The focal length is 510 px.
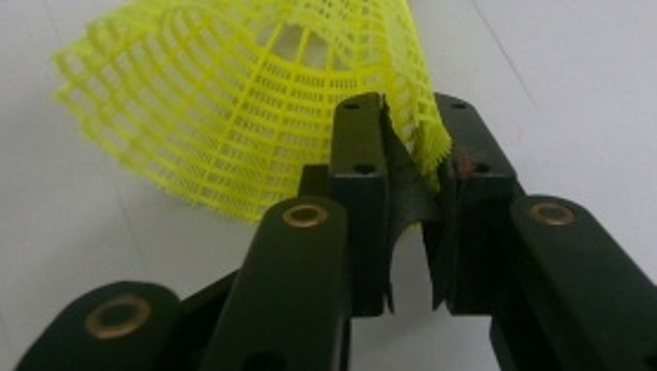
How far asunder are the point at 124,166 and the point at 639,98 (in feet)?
0.38

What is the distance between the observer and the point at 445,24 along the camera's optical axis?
12.0cm

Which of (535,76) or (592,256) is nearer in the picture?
(592,256)

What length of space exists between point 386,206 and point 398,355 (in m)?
0.04

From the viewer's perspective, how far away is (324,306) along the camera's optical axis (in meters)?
0.06

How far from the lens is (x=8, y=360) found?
4.18 inches

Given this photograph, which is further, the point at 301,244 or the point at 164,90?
the point at 164,90

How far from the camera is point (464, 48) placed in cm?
11.8

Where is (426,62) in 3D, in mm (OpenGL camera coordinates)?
(23, 29, -118)

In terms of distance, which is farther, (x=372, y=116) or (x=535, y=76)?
(x=535, y=76)

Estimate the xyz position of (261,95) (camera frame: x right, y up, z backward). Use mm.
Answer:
(-14, 19, -107)

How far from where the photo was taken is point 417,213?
0.08m

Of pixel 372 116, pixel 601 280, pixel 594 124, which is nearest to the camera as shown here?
pixel 601 280

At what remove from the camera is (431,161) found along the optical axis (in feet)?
0.28

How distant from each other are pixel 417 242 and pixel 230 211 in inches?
1.52

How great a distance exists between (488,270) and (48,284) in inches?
3.43

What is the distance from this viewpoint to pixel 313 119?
0.11m

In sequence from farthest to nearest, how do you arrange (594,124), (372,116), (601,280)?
(594,124), (372,116), (601,280)

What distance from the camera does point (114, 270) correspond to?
110 mm

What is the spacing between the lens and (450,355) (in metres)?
0.10

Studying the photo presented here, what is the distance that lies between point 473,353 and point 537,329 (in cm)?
4.4

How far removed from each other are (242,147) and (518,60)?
0.220ft

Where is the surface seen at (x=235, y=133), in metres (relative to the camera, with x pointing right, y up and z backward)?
(-0.019, 0.011, -0.106)
